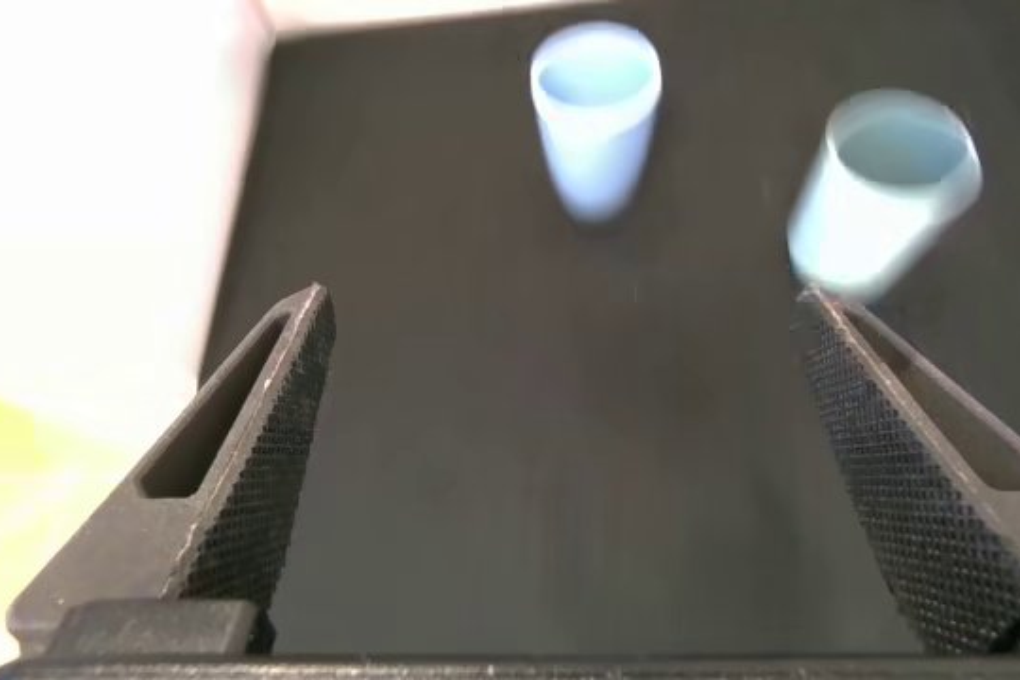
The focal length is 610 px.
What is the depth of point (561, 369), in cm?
39.5
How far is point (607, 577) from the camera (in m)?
0.331
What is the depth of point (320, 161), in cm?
52.1
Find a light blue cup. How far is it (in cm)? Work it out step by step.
Pixel: (595, 65)
Endpoints: (539, 122), (652, 122)
Apparent size = 652 - 539 = 113 px
Physical size ≈ 7.0 cm
Distance = focal length · physical size / apparent size = 610 · 7.0 / 113 = 37.8 cm
